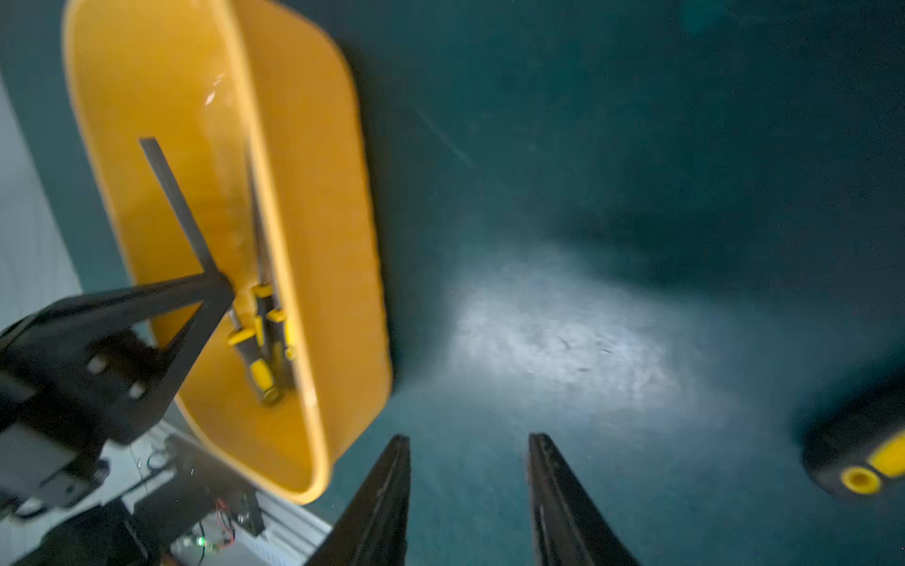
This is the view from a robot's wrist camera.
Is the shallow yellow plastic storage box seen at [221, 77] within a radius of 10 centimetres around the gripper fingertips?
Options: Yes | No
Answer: No
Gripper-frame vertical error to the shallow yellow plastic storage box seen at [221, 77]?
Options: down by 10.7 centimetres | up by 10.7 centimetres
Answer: up by 10.7 centimetres
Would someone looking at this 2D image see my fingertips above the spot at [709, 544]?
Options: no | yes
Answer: yes
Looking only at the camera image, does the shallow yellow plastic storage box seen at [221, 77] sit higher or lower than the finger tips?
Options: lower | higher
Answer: higher
